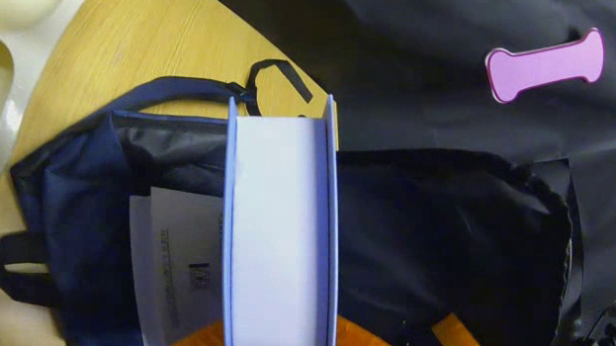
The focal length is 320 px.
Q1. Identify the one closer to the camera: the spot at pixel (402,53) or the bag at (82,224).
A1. bag at (82,224)

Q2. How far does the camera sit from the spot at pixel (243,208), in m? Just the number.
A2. 0.113

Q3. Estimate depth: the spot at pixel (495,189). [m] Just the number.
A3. 0.216

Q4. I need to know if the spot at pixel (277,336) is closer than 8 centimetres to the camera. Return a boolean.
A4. False

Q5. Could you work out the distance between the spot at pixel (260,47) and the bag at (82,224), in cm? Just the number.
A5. 43.5

